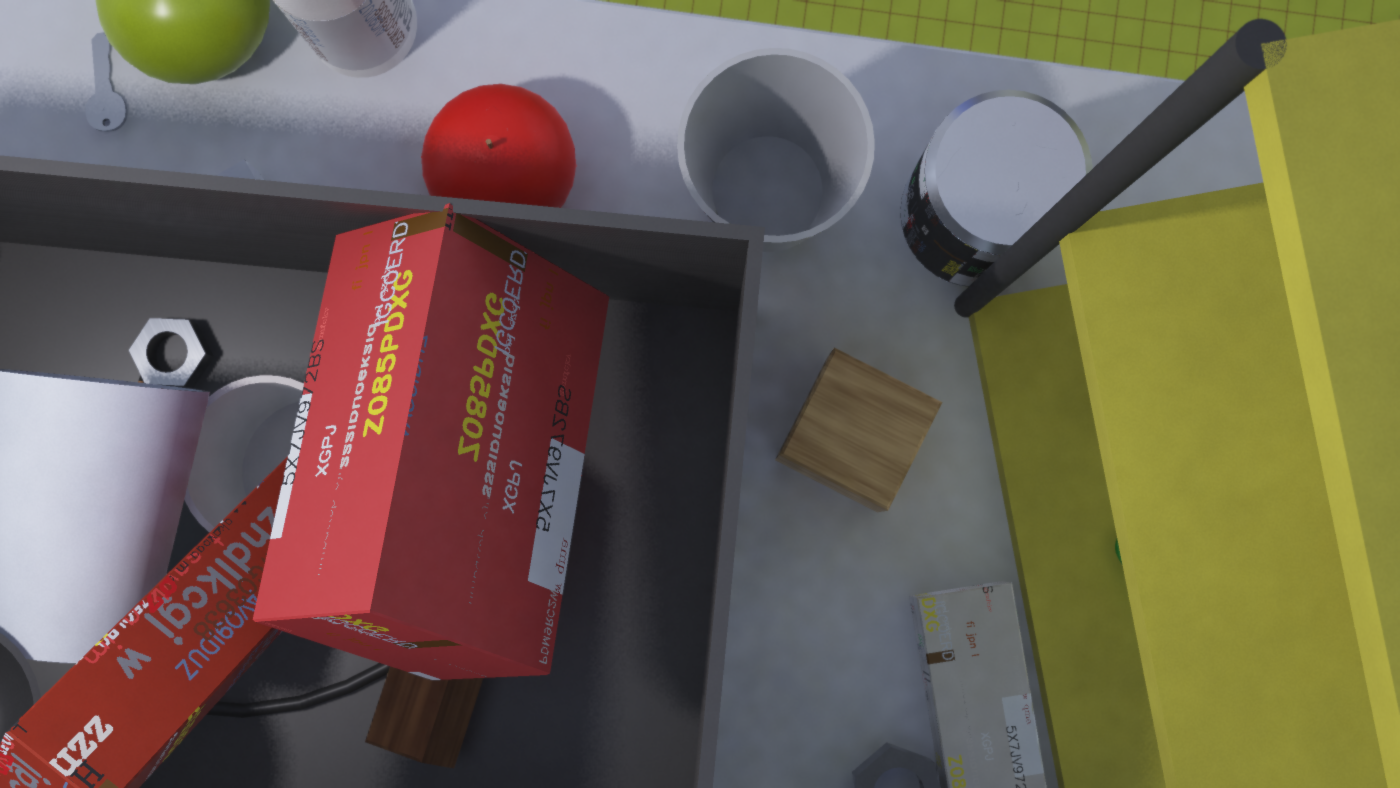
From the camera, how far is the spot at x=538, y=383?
In this image, the depth of the spot at x=538, y=383 is roughly 71.6 centimeters.
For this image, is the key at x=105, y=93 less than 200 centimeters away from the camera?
Yes.
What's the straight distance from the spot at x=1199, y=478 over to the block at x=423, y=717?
The estimated distance from the block at x=423, y=717 to the spot at x=1199, y=478 is 37.9 centimeters.
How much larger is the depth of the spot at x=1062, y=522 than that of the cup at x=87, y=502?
From the camera, the spot at x=1062, y=522 is more distant than the cup at x=87, y=502 by 15.6 centimeters.
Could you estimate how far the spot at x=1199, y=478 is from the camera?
The depth of the spot at x=1199, y=478 is 65.3 centimeters.
